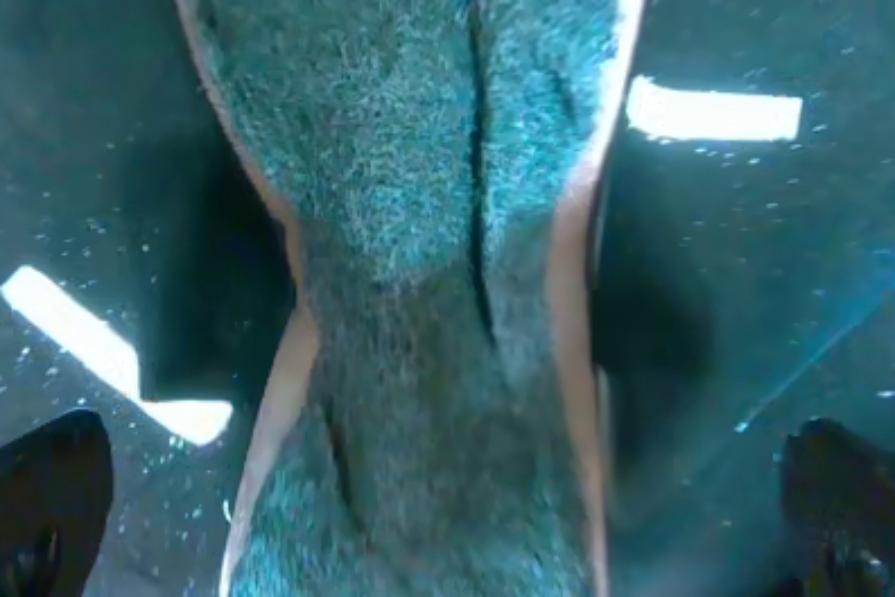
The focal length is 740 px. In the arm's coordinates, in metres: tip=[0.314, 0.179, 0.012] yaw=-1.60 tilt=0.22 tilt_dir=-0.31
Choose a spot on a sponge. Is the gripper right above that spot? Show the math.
Sponge: pixel (426, 191)
Spot straight below the gripper: (443, 452)
Error right in the picture ≈ -0.002 m
Error up in the picture ≈ 0.036 m
Picture right, in the arm's axes = (cos(yaw), sin(yaw)) = (cos(-1.60), sin(-1.60)) = (-0.029, -1.000)
Picture up, in the arm's axes = (-sin(yaw), cos(yaw)) = (1.000, -0.029)
Move = error right * picture right + error up * picture up = -0.002 * (-0.029, -1.000) + 0.036 * (1.000, -0.029) = (0.036, 0.001) m
Target = tip + move = (0.314, 0.179) + (0.036, 0.001) = (0.350, 0.180) m
Distance to move = sqrt(0.036^2 + 0.001^2) = 0.036 m
Lined up (within 0.02 m)? 0.036 >= 0.02, so no
